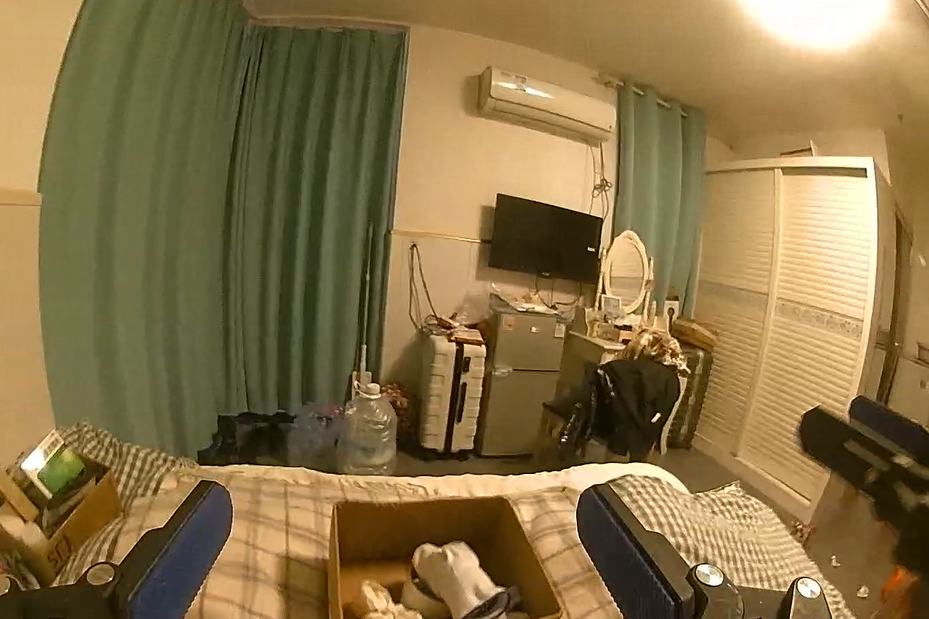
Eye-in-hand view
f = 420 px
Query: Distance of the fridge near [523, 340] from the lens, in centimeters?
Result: 210.7 centimeters
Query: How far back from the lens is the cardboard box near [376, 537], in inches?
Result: 19.2 inches
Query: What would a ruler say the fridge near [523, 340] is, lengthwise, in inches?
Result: 30.9 inches
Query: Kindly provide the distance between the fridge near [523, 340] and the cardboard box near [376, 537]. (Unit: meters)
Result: 1.780 meters
